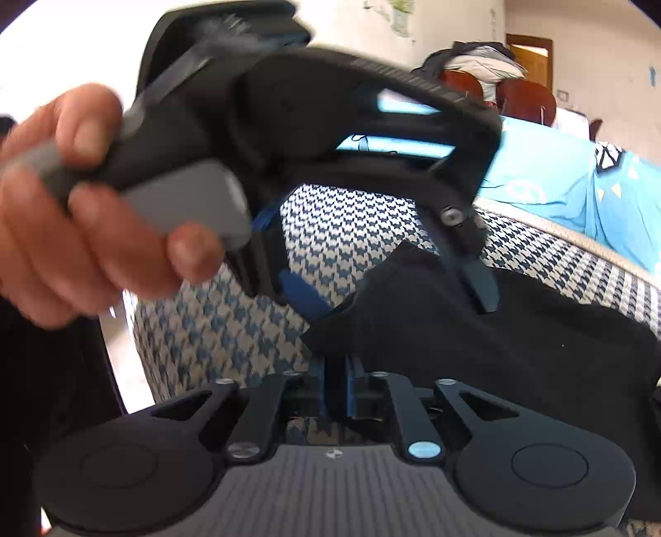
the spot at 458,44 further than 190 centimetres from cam No
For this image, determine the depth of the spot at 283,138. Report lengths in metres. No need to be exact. 0.09
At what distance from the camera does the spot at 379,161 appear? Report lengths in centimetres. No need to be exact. 9
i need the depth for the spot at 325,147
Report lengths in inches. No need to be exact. 3
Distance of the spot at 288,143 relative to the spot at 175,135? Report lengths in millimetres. 37
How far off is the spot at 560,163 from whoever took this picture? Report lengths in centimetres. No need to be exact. 37
